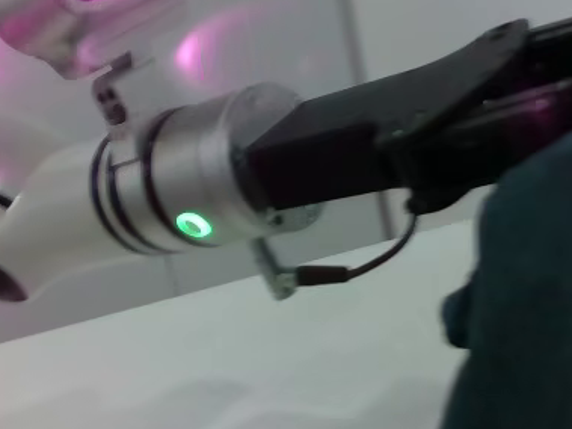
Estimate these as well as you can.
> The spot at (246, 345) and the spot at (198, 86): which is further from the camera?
The spot at (198, 86).
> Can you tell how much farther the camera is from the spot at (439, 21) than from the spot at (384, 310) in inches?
14.4in.
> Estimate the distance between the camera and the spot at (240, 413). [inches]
20.4in.
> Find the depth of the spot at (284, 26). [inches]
50.9in.
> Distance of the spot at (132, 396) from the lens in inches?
22.4in.
